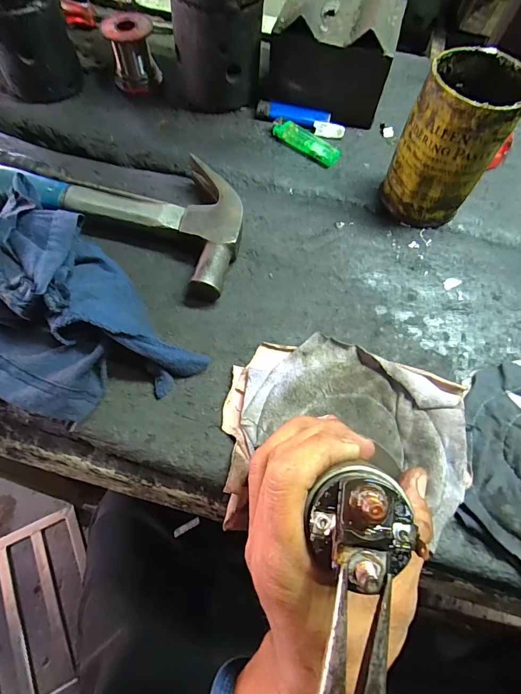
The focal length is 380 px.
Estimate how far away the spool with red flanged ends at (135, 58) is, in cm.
41.8
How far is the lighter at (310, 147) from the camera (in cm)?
39.4
